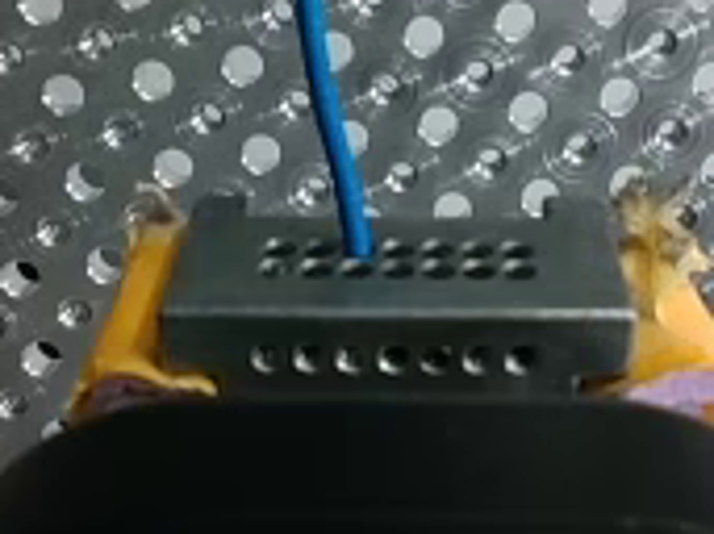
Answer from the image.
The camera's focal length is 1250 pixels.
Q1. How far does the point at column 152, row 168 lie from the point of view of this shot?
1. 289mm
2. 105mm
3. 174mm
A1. 1. 289mm

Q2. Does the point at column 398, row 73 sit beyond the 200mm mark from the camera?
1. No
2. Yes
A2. 2. Yes

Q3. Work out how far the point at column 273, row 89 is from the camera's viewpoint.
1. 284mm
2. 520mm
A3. 1. 284mm

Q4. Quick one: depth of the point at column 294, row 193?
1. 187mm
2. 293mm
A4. 2. 293mm

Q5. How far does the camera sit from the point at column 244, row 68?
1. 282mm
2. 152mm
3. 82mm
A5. 1. 282mm

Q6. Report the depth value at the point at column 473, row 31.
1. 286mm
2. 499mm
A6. 1. 286mm

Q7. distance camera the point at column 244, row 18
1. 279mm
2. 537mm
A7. 1. 279mm

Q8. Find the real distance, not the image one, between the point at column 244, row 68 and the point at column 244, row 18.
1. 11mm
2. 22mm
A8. 1. 11mm

